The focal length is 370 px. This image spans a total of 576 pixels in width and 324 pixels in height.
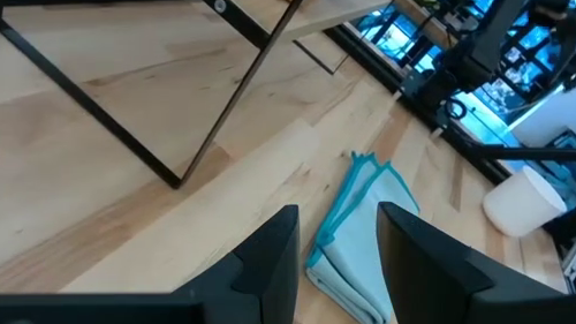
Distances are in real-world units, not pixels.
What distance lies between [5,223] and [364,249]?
0.885ft

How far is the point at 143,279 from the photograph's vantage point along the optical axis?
23.4 centimetres

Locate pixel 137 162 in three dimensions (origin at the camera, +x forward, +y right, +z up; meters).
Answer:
(0.289, -0.115, 0.000)

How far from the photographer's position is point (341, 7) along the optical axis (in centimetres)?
33.9

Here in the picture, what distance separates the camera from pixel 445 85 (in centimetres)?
70.1

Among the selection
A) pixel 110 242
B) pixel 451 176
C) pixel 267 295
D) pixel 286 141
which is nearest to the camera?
pixel 267 295

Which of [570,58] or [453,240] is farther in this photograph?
[570,58]

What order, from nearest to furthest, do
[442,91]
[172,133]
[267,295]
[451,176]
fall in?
[267,295] → [172,133] → [451,176] → [442,91]

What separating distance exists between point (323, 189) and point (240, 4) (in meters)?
0.231

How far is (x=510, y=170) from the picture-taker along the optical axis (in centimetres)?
76.0

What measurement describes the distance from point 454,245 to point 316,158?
35.8cm

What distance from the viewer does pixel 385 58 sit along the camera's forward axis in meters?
0.813

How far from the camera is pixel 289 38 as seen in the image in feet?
0.795

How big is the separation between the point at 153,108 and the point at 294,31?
0.525 ft

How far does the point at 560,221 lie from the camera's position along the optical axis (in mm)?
710

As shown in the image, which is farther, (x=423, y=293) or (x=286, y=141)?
(x=286, y=141)

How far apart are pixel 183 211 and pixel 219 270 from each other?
227 millimetres

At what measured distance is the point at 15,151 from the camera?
242mm

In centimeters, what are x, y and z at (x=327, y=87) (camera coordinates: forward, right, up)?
(58.4, 6.3, 11.8)

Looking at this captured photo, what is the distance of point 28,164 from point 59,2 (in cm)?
19.9

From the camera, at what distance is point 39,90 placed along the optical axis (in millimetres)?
283

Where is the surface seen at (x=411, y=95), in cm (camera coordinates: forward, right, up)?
(72.8, 24.6, 13.3)

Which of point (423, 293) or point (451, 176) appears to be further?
point (451, 176)
